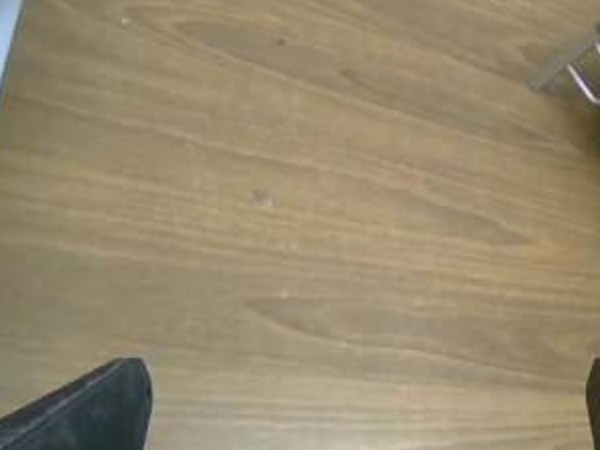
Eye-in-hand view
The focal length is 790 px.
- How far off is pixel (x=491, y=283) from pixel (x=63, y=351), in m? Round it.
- 0.23 m.
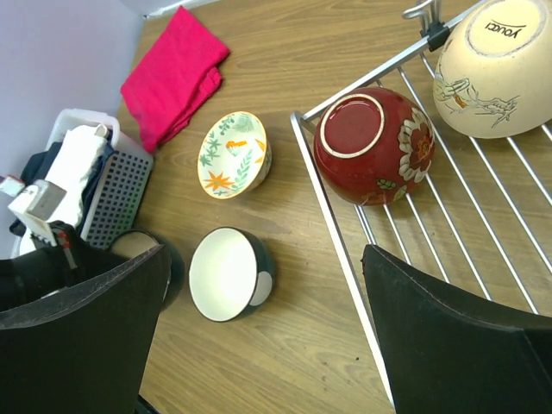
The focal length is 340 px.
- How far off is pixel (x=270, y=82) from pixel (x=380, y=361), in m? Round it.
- 0.41 m.
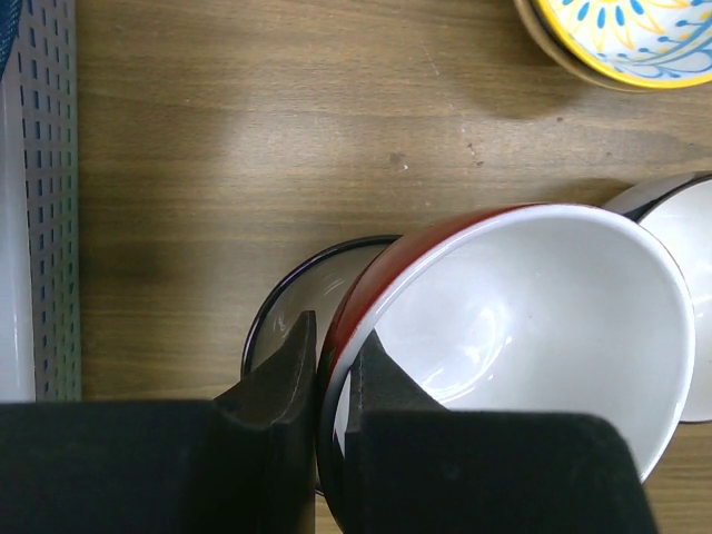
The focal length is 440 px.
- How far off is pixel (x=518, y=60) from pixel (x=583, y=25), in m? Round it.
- 0.03 m.
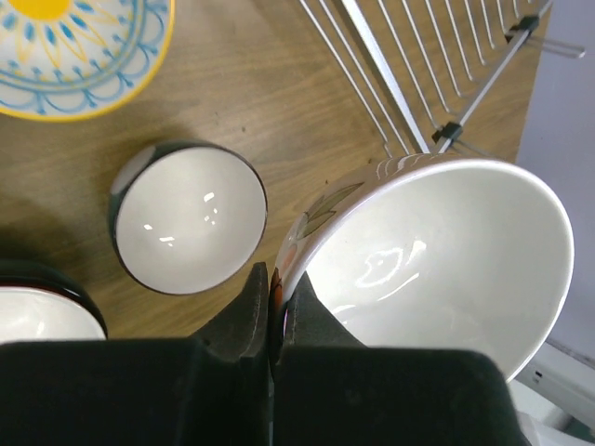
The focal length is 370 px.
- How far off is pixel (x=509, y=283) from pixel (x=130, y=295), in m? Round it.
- 0.29 m.
